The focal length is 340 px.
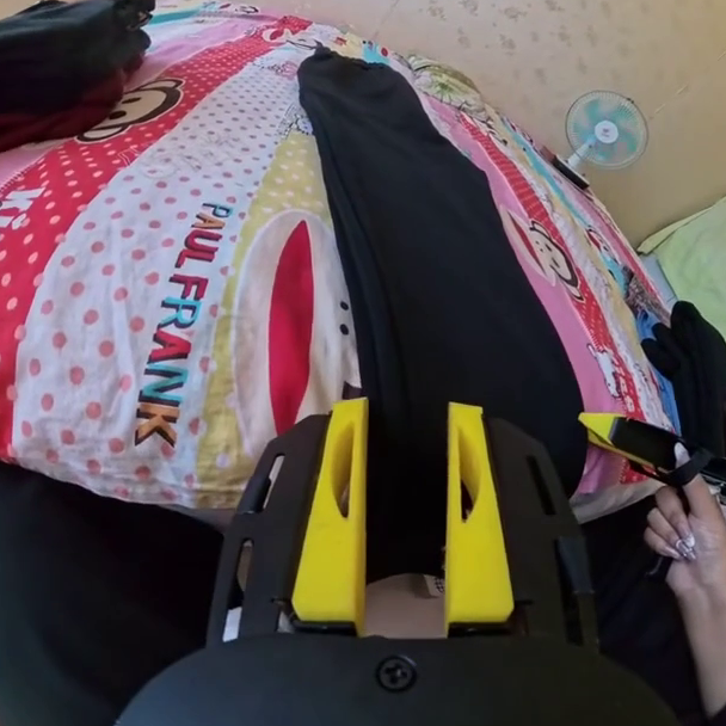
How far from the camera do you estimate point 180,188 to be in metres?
0.279

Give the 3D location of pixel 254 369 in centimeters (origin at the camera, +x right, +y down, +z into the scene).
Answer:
(-7.4, 0.3, 22.6)

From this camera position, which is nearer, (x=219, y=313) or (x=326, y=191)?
(x=219, y=313)

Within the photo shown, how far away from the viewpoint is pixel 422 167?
19.26 inches

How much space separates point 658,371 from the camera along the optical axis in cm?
62.7

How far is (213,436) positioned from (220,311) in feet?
0.282

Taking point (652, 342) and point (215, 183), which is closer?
point (215, 183)

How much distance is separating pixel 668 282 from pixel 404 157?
2.549m

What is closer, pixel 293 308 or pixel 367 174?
pixel 293 308

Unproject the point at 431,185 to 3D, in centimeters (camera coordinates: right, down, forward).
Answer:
(9.4, -26.9, 46.9)

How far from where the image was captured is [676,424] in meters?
0.532

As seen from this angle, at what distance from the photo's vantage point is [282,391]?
22.7 cm

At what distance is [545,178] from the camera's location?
1119 mm

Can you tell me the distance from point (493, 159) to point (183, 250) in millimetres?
940

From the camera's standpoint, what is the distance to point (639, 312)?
743 mm

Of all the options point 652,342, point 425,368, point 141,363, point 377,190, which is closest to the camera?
point 141,363

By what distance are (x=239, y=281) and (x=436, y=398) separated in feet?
0.587

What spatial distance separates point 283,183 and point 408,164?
0.228 m

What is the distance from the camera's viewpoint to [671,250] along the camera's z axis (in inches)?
71.51

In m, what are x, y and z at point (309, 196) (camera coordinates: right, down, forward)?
(-0.062, -0.185, 0.355)

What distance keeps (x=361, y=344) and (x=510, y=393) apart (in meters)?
0.160

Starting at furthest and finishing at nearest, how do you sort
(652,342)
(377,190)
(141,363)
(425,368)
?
(652,342), (377,190), (425,368), (141,363)

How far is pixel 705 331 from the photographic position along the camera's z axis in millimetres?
538
